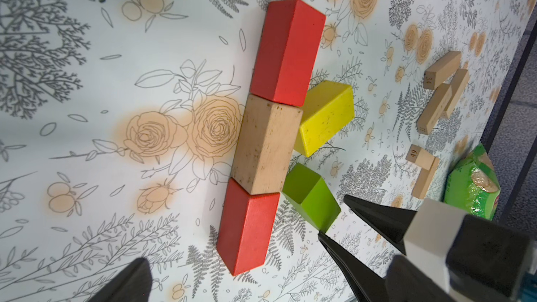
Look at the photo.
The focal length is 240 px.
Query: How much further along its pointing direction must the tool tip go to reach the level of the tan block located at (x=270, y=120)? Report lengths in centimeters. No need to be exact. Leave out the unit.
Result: 8
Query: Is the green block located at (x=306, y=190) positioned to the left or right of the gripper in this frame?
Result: right
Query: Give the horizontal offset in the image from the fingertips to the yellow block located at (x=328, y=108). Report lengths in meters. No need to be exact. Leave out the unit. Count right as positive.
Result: +0.05
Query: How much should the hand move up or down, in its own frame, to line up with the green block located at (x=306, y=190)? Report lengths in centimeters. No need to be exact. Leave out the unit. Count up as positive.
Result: -5
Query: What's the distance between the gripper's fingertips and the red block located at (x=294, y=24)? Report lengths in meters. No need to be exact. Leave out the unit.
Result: 0.12
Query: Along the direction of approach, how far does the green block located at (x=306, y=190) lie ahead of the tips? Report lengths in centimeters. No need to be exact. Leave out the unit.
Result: 10
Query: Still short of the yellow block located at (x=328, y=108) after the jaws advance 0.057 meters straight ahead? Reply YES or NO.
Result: YES
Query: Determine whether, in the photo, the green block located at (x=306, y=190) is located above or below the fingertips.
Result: above
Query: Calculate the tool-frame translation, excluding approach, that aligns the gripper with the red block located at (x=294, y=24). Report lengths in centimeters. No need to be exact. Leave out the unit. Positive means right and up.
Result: (+2, +8)
